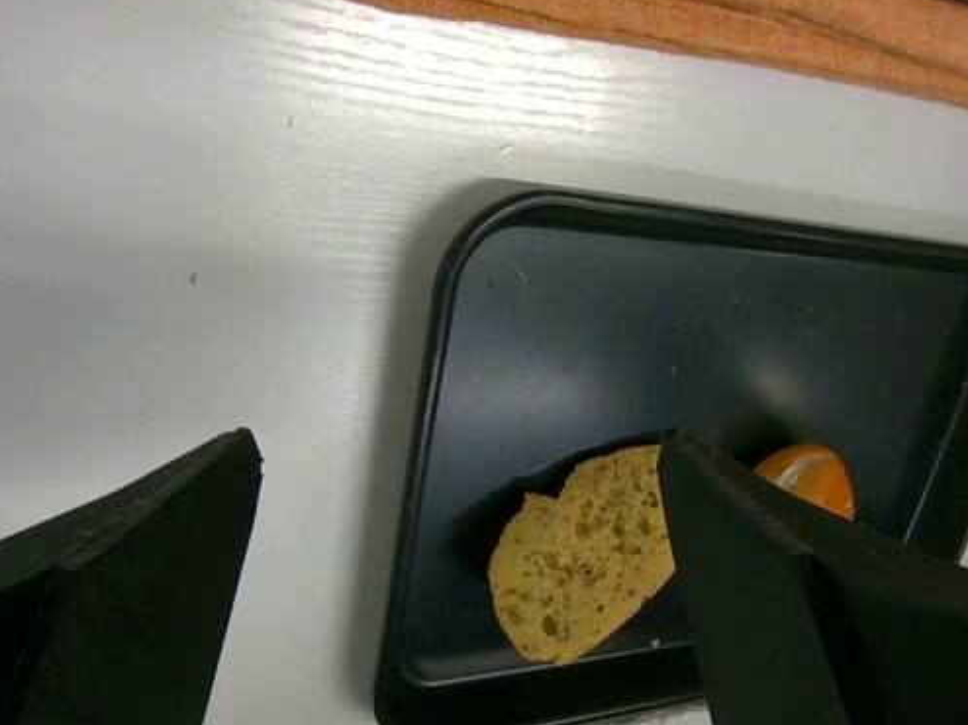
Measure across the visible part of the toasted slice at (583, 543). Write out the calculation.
Real size ~ 5.6 cm
Endpoints: (557, 498), (628, 618)
Size in pixels = sqrt((628 - 557)**2 + (618 - 498)**2) = 139 px
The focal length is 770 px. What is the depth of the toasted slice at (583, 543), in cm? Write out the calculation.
Depth = focal length * real size / size in pixels = 770 * 5.6 / 139 = 31.0 cm
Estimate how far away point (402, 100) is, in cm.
24.7
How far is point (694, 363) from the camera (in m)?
0.34
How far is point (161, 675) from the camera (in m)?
0.10
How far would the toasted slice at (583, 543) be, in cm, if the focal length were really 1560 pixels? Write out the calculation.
Depth = focal length * real size / size in pixels = 1560 * 5.6 / 139 = 62.8 cm
